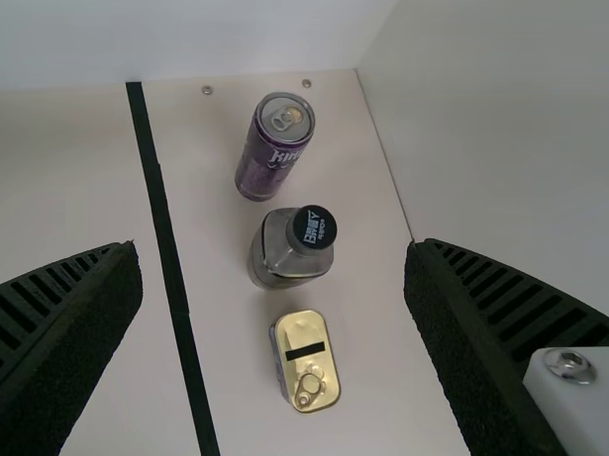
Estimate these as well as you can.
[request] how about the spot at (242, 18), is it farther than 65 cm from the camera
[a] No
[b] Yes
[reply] a
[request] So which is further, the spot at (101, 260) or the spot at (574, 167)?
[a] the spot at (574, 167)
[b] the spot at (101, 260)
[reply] a
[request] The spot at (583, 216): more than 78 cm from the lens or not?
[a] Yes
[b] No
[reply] b
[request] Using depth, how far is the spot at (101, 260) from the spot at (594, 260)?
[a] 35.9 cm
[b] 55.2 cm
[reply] a
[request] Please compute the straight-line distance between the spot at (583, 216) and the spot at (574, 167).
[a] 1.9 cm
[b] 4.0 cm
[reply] b
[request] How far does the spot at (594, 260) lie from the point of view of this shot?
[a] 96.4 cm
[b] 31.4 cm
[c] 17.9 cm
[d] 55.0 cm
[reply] b
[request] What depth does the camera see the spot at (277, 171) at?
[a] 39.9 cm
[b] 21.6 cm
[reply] a
